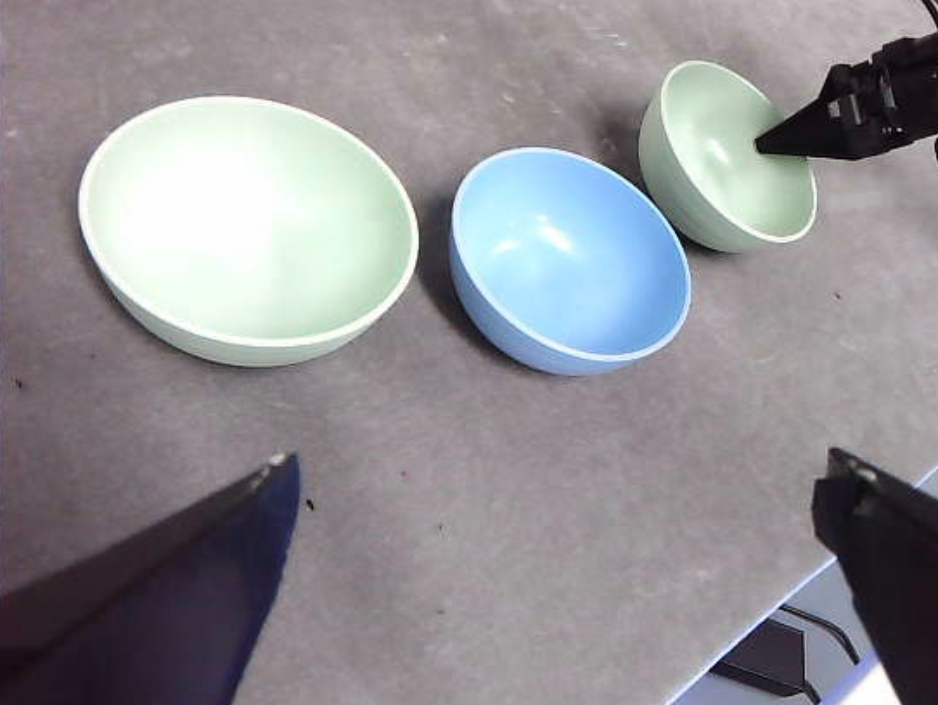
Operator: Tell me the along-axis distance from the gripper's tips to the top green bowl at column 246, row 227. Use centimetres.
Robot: Roughly 26.5 cm.
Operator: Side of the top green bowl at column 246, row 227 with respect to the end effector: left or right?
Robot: Left.
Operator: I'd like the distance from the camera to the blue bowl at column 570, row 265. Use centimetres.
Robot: Roughly 45.8 cm.
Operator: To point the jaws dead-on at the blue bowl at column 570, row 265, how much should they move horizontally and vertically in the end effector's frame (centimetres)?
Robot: 0.5 cm right, 5.9 cm down.
